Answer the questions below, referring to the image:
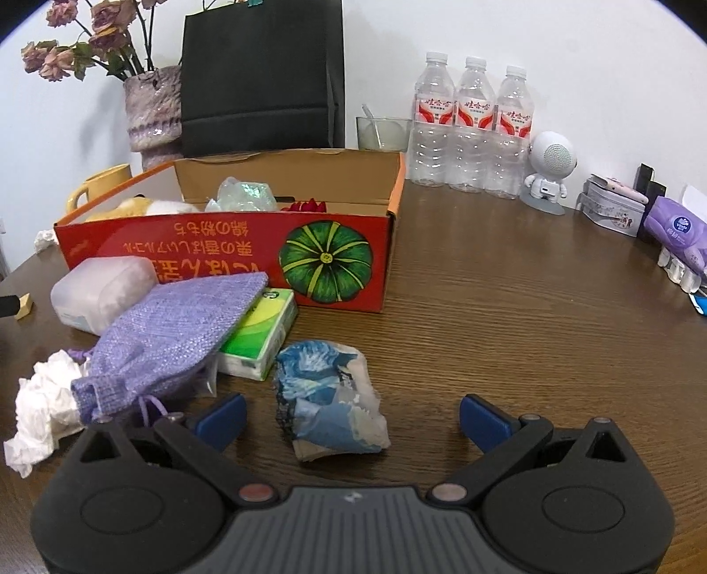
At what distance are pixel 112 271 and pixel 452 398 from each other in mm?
249

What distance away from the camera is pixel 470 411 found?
0.403ft

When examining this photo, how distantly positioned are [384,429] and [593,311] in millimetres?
229

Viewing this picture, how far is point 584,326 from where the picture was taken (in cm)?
21.7

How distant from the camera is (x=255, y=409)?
15.9cm

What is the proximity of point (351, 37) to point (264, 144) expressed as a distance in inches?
9.47

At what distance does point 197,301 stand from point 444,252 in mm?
224

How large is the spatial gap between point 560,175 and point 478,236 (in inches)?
9.60

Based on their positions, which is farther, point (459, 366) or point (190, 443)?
point (459, 366)

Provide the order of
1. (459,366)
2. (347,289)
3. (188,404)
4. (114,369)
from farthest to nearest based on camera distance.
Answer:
(347,289) → (459,366) → (188,404) → (114,369)

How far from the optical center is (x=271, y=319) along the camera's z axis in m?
0.18

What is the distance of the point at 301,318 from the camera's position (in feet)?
0.72

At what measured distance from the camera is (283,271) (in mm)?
209

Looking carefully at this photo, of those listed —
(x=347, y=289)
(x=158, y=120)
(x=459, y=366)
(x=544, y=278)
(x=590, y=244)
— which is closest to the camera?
(x=459, y=366)

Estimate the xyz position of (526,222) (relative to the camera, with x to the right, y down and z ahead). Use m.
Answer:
(0.233, -0.130, 0.392)

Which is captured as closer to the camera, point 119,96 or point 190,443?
point 190,443

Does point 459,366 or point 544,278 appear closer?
point 459,366

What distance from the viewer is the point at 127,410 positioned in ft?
0.37

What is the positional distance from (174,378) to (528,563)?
5.90 inches

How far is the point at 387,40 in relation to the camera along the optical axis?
0.39 m

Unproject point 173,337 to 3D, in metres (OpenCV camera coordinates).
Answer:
(-0.093, 0.010, 0.150)

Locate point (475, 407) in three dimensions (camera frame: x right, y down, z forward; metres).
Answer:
(0.047, 0.035, 0.118)

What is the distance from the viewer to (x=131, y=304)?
19.7cm
